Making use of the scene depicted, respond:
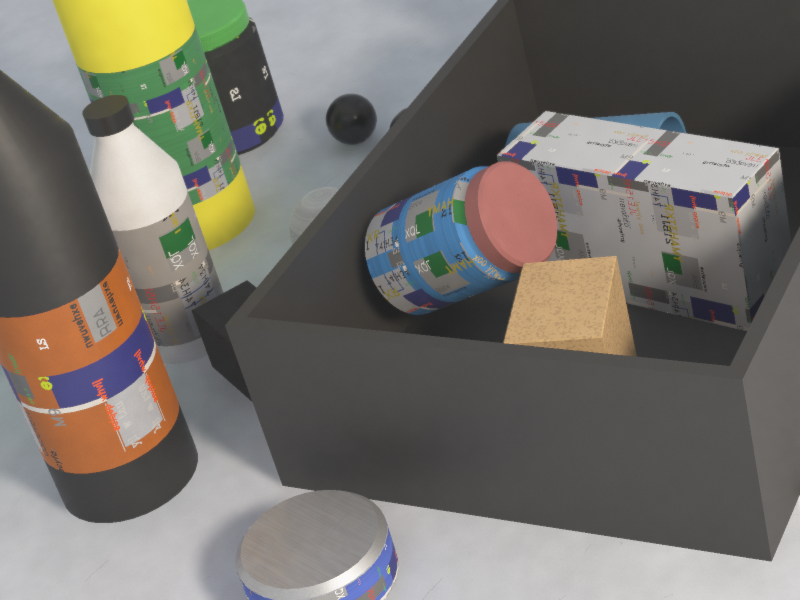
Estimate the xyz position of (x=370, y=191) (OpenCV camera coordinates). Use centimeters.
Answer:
(-1.8, -6.7, 110.2)

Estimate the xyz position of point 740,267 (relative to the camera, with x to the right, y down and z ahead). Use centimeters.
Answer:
(20.0, -1.9, 103.9)

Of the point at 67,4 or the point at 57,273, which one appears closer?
the point at 57,273

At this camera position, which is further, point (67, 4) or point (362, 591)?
point (67, 4)

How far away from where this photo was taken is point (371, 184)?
3.615ft

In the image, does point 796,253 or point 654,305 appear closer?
point 796,253

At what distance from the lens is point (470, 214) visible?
1020 millimetres

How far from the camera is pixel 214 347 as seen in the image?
114.6cm

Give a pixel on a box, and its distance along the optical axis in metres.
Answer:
[664,211], 1.052 metres

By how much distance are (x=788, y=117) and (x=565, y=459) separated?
0.392 m

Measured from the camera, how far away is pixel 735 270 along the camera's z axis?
104.3 cm

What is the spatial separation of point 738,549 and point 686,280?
21.1cm

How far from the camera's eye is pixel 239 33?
1.371 m

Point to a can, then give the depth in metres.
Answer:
[318,550], 0.947 metres

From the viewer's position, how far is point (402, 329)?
115.2 cm

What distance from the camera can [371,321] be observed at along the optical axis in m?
1.116

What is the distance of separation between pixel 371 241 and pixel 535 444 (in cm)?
20.3

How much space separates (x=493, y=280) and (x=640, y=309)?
12.1 centimetres

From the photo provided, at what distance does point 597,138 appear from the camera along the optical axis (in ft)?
3.612
